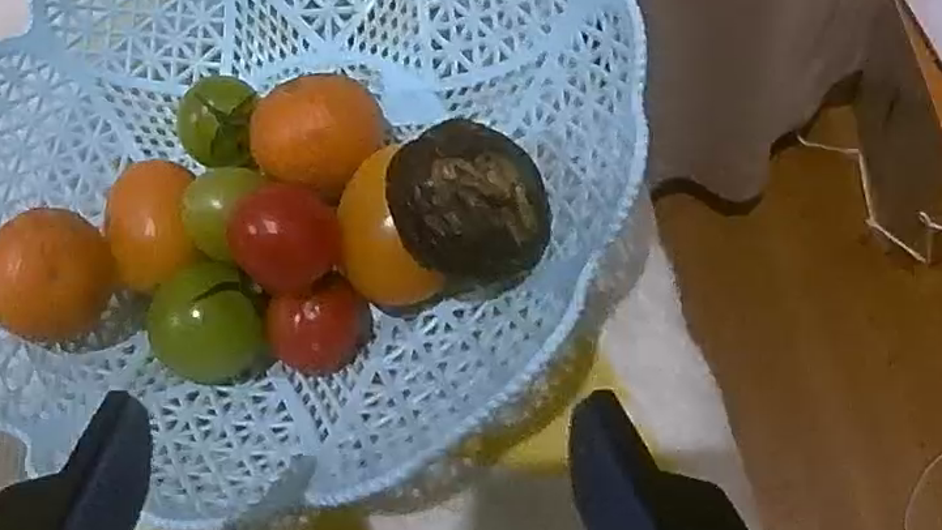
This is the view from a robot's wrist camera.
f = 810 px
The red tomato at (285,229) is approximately 0.028 m in width.
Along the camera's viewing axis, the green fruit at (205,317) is 0.210 m out.
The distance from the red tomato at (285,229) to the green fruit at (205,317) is 0.036 m.
